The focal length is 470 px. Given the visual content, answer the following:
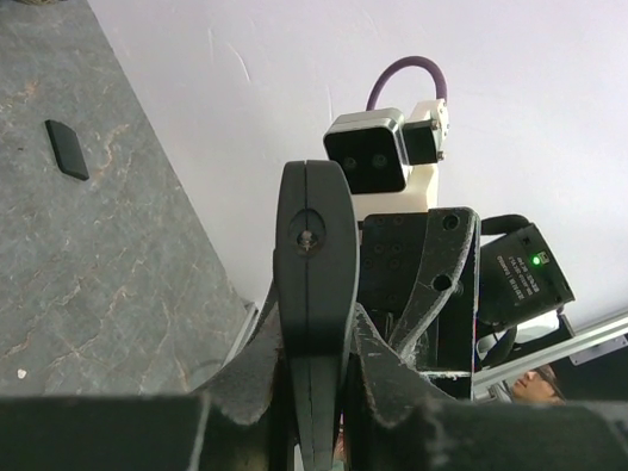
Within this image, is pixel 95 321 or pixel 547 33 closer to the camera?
pixel 95 321

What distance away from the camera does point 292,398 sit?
0.092m

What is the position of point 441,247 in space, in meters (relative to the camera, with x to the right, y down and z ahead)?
(0.059, 0.006, 0.213)

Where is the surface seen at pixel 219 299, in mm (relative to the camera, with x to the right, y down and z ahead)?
(-141, 97, 706)

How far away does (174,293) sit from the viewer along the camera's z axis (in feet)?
1.874

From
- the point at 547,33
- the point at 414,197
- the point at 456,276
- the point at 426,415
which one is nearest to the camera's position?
the point at 426,415

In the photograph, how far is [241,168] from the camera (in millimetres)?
780

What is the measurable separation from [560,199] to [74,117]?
73.2 cm

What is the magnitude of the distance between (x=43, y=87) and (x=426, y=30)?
539mm

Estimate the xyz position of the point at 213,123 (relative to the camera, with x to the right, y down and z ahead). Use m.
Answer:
(-0.161, -0.180, 0.765)

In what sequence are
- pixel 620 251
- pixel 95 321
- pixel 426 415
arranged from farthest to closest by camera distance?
pixel 620 251
pixel 95 321
pixel 426 415

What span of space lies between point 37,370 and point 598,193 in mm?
825

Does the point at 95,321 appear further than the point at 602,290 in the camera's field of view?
No

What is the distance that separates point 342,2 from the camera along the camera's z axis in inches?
28.62

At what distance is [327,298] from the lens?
0.242ft

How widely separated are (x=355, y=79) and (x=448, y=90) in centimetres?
15.0

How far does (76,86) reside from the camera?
1.846 ft

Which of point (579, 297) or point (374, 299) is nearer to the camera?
point (374, 299)

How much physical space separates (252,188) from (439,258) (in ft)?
1.983

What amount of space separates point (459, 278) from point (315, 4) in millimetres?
647

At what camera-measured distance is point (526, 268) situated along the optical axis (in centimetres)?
27.5

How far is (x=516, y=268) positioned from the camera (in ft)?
0.909

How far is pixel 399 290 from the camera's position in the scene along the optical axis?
23.5cm
